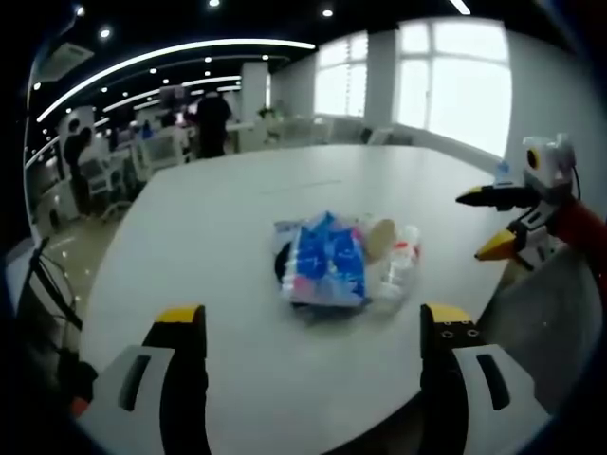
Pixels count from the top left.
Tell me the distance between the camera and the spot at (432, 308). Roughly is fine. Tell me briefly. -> The spot at (432, 308) is at a depth of 86 mm.
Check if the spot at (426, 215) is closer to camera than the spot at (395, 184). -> Yes
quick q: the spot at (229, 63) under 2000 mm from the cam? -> No
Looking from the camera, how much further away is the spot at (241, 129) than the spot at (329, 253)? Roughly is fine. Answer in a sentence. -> Subtracting the depth of the spot at (329, 253) from that of the spot at (241, 129) gives 2512 mm.
